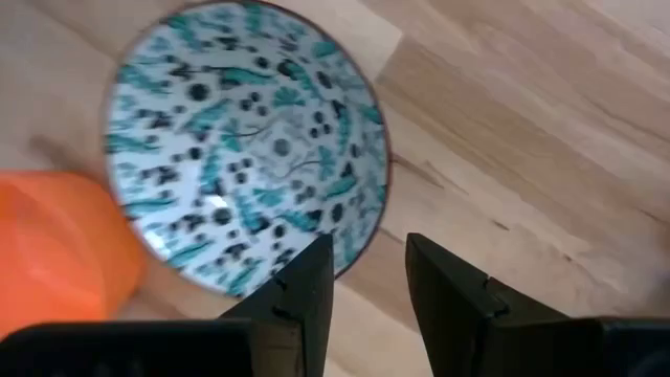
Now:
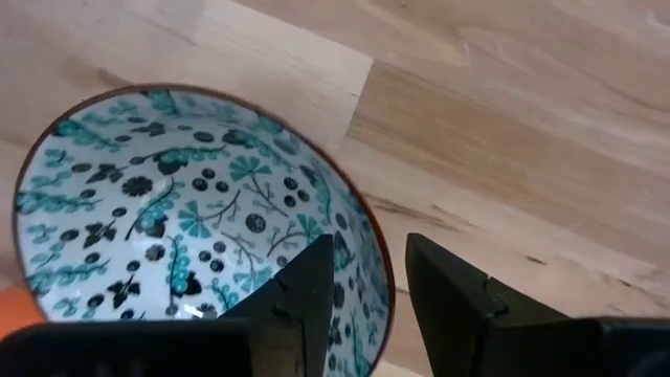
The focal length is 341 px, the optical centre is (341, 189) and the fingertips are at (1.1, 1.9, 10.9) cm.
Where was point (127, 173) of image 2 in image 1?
[196, 77]
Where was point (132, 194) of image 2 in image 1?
[194, 97]
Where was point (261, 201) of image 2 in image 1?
[290, 130]
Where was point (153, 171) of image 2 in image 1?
[214, 83]
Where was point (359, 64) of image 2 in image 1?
[391, 35]
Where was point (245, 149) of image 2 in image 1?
[290, 80]
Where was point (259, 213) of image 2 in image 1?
[286, 139]
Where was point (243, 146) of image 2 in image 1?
[289, 77]
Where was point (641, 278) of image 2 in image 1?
[580, 254]
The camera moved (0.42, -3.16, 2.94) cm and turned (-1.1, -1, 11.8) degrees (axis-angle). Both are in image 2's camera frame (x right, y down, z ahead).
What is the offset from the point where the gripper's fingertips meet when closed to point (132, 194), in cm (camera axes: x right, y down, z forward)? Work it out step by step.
Same point in image 1: (194, 97)
Lens distortion: small
Without the rotation = (194, 97) rotated by (1.1, 1, -11.8) degrees = (184, 122)
Parallax in y = 122 - 194 = -72 px
Pixels from centre = 122 - 189 = -67 px
Depth = (focal length × move down - pixels from centre × move ahead) / parallax = (341 × (-3.16) - (-67) × 2.94) / (-72) = (-1077.56 - (-196.98)) / (-72) = -880.58 / (-72) = 12.2 cm
Right of the camera = (x - centre x) × depth / focal length = (132 - 341) × 12.2 / 341 = -7.5 cm
Down from the camera = (y - centre y) × depth / focal length = (194 - 189) × 12.2 / 341 = 0.2 cm
Offset = (right, down, depth) - fingertips = (-7.5, 0.2, 12.2) - (1.1, 1.9, 10.9) = (-8.6, -1.7, 1.3) cm
Between the fingers? no
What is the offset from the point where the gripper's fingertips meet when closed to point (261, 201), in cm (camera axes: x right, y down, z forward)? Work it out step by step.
Same point in image 1: (290, 130)
Lens distortion: small
Without the rotation = (290, 130) rotated by (1.1, 1, -11.8) degrees = (284, 135)
Parallax in y = 135 - 201 = -66 px
Pixels from centre = 135 - 189 = -54 px
Depth = (focal length × move down - pixels from centre × move ahead) / parallax = (341 × (-3.16) - (-54) × 2.94) / (-66) = (-1077.56 - (-158.76)) / (-66) = -918.8 / (-66) = 13.9 cm
Right of the camera = (x - centre x) × depth / focal length = (261 - 341) × 13.9 / 341 = -3.3 cm
Down from the camera = (y - centre y) × depth / focal length = (201 - 189) × 13.9 / 341 = 0.5 cm
Offset = (right, down, depth) - fingertips = (-3.3, 0.5, 13.9) - (1.1, 1.9, 10.9) = (-4.4, -1.4, 3.0) cm
Between the fingers? no
